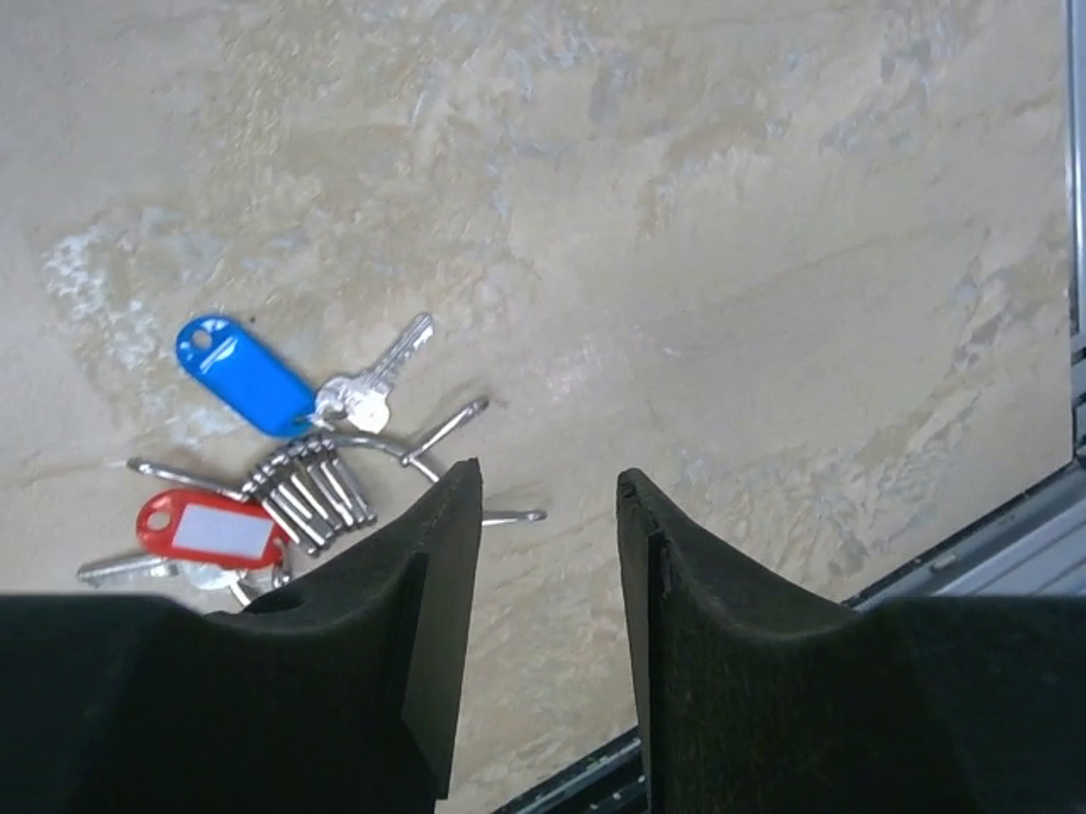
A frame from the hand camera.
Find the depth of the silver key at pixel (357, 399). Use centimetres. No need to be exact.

23 centimetres.

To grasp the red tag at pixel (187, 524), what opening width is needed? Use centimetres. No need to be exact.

2 centimetres.

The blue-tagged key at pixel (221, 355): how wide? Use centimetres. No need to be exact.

2 centimetres.

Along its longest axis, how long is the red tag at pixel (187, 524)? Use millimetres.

49 millimetres.

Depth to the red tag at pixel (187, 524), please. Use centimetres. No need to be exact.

21 centimetres.

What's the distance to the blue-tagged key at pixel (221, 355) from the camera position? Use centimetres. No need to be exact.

21 centimetres.

